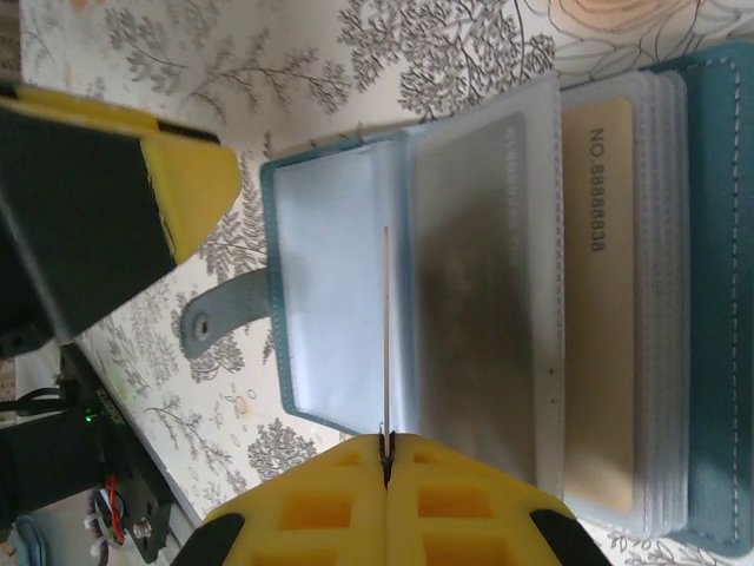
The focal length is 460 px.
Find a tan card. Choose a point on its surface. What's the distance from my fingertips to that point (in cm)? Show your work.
Where the fingertips would meet: pixel (386, 458), depth ≈ 9.3 cm
Tan card: pixel (597, 130), depth ≈ 9.5 cm
Ahead = object depth − fingertip depth = 9.5 − 9.3 = 0.2 cm
Right of the fingertips ≈ 4.4 cm
Down from the fingertips ≈ -6.7 cm
Straight-line distance = √(ahead² + right² + down²) = √(0.2² + 4.4² + (-6.7)²) = 8.0 cm
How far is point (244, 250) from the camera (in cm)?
21.4
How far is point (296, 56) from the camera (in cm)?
17.5
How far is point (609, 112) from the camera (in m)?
0.094
